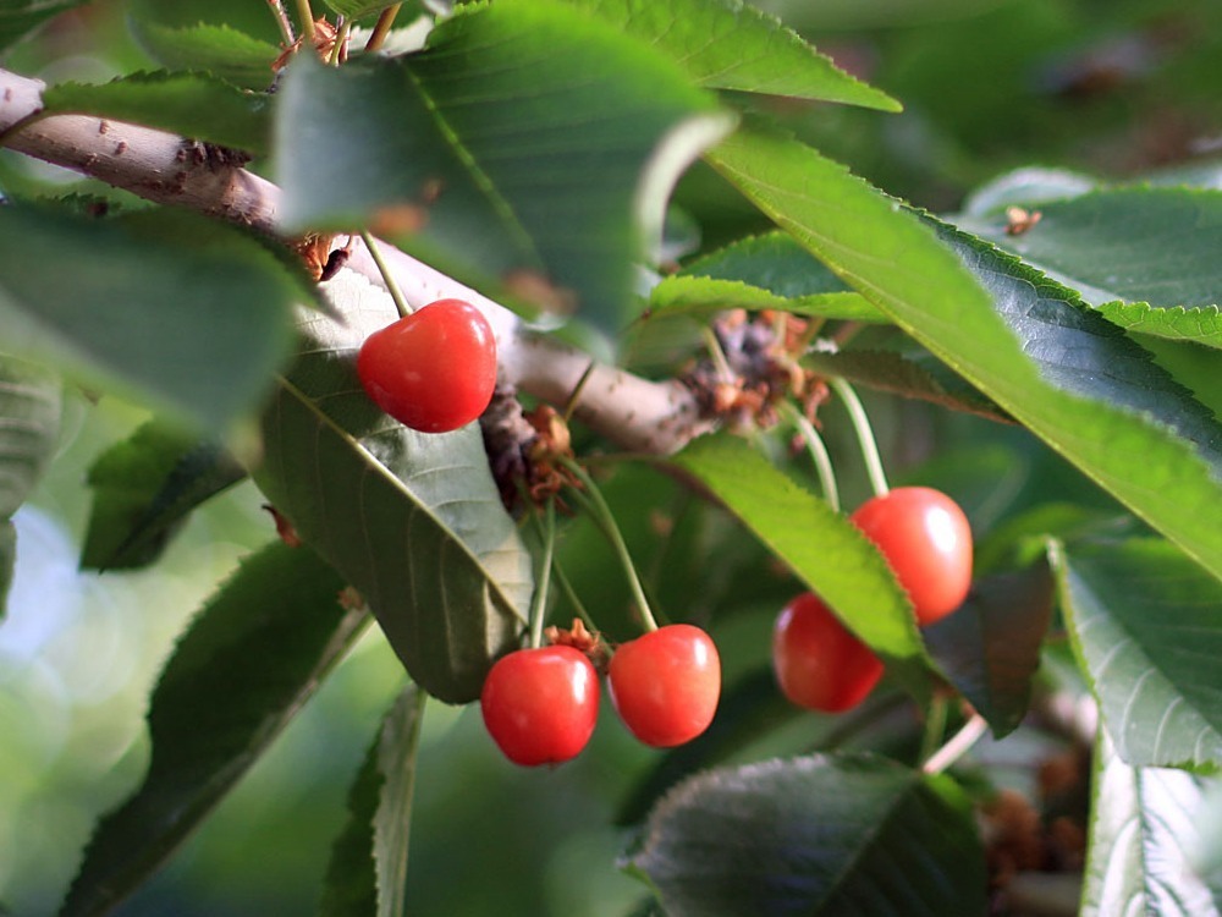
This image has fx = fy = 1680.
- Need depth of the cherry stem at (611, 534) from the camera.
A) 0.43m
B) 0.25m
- B) 0.25m
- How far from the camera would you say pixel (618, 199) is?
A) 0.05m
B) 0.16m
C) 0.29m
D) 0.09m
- B) 0.16m
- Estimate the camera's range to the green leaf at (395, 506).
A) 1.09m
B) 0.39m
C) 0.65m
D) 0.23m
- D) 0.23m
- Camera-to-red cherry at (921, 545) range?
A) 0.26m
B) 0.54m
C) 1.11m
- A) 0.26m
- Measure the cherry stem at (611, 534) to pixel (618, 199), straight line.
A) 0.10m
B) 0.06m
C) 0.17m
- A) 0.10m
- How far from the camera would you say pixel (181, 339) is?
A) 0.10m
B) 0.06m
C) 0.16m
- C) 0.16m
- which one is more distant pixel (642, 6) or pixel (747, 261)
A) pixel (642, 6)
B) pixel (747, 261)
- B) pixel (747, 261)
